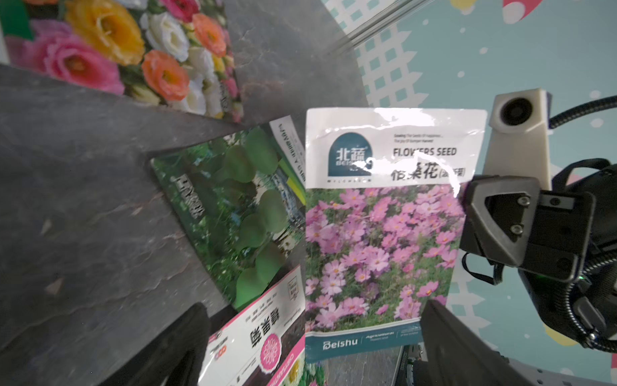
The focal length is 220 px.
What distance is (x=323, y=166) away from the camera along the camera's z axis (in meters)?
0.121

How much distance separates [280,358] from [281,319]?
26 millimetres

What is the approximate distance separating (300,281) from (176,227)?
129mm

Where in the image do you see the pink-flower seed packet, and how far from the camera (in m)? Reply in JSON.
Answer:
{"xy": [375, 245], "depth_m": 0.141}

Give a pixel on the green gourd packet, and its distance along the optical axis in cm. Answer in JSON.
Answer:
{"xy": [240, 210], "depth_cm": 18.6}

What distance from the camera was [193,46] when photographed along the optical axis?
0.183 meters

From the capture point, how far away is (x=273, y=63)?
280 mm

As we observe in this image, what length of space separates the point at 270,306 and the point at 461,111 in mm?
188

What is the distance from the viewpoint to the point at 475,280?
610 mm

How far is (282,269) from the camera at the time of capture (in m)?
0.210

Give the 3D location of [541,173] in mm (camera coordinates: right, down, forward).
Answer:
(191, -15, 178)

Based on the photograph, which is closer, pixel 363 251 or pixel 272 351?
pixel 363 251

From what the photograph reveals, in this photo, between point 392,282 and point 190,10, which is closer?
point 392,282

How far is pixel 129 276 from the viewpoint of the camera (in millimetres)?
117

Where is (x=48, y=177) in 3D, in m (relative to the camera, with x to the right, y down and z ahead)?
(-0.115, -0.006, 0.102)

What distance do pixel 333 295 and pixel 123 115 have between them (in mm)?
162

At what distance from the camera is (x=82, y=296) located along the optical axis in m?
0.102

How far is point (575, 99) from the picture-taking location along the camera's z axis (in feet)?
1.566

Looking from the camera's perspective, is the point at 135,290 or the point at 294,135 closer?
the point at 135,290
